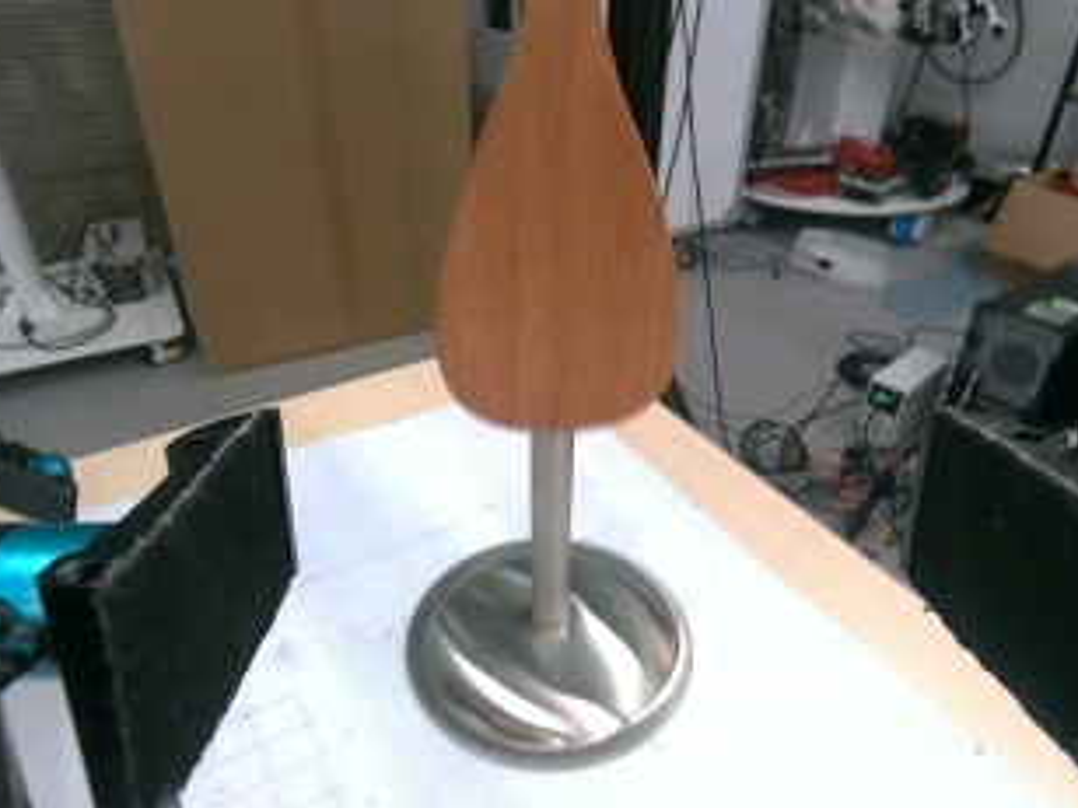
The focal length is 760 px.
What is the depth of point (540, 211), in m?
0.219
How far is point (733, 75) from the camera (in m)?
2.278
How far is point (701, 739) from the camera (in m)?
0.351
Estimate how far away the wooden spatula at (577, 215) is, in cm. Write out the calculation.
Physical size ≈ 6.1 cm
Opposite edges: (456, 215), (663, 215)
Size in pixels = 663 - 456 = 207 px
Distance = focal length · physical size / size in pixels = 760 · 6.1 / 207 = 22.4 cm
